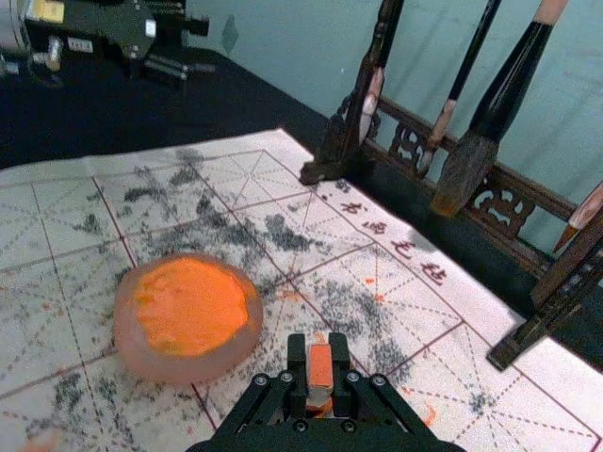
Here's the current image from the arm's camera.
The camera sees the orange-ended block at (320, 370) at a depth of 0.15 m.
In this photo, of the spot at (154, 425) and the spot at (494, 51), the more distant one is the spot at (494, 51).
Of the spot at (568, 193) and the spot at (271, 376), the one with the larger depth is the spot at (568, 193).
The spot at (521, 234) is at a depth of 0.39 m.
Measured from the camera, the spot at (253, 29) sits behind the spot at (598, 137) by 0.35 m.
